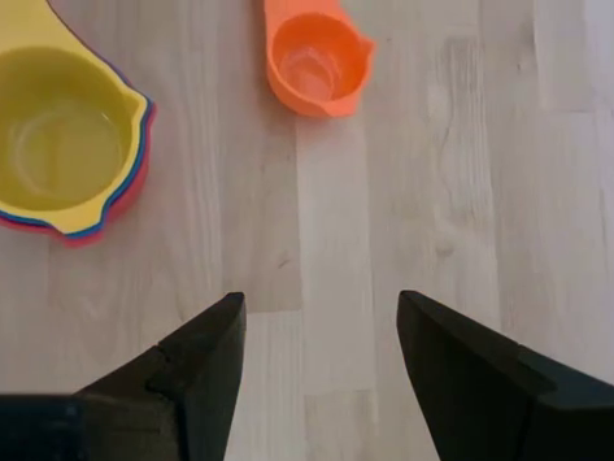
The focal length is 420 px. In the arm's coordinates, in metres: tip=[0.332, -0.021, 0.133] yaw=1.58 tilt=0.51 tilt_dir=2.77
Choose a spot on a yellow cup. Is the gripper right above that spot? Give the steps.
Yellow cup: pixel (42, 117)
Spot straight below the gripper: (247, 295)
Gap right in the picture ≈ -0.112 m
Gap up in the picture ≈ 0.092 m
Picture right, in the arm's axes = (cos(yaw), sin(yaw)) = (cos(1.58), sin(1.58)) = (-0.009, 1.000)
Picture up, in the arm's axes = (-sin(yaw), cos(yaw)) = (-1.000, -0.009)
Move = gap right × picture right + gap up × picture up = -0.112 × (-0.009, 1.000) + 0.092 × (-1.000, -0.009) = (-0.091, -0.113) m
Target = tip + move = (0.332, -0.021) + (-0.091, -0.113) = (0.241, -0.134) m
Distance to move = √((-0.091)² + (-0.113)²) = 0.145 m
Lined up (within 0.02 m)? 0.145 ≥ 0.02, so no
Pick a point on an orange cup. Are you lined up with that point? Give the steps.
Orange cup: pixel (319, 52)
Spot straight below the gripper: (247, 295)
Gap right in the picture ≈ 0.041 m
Gap up in the picture ≈ 0.149 m
Picture right, in the arm's axes = (cos(yaw), sin(yaw)) = (cos(1.58), sin(1.58)) = (-0.009, 1.000)
Picture up, in the arm's axes = (-sin(yaw), cos(yaw)) = (-1.000, -0.009)
Move = gap right × picture right + gap up × picture up = 0.041 × (-0.009, 1.000) + 0.149 × (-1.000, -0.009) = (-0.149, 0.040) m
Target = tip + move = (0.332, -0.021) + (-0.149, 0.040) = (0.183, 0.019) m
Distance to move = √((-0.149)² + 0.040²) = 0.154 m
Lined up (within 0.02 m)? 0.154 ≥ 0.02, so no
